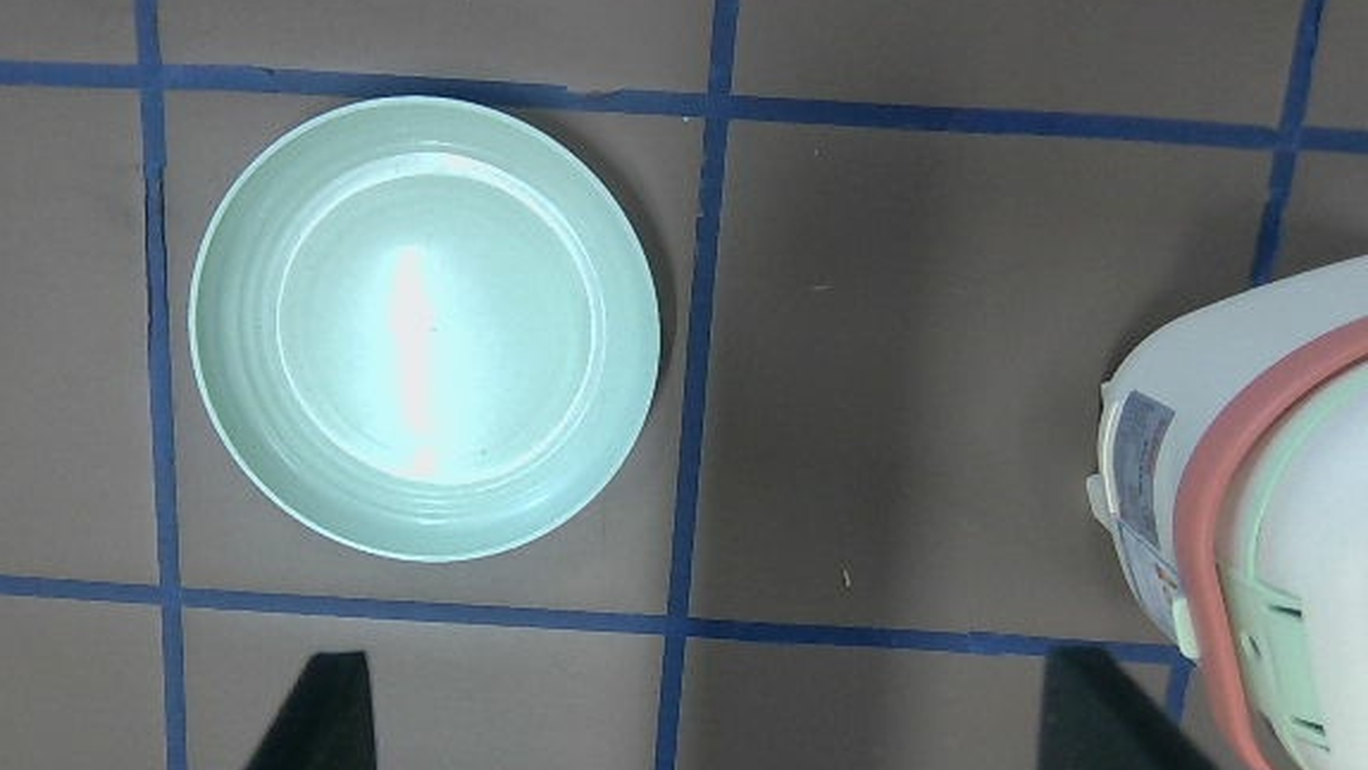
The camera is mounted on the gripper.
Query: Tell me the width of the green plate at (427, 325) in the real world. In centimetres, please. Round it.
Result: roughly 20 centimetres
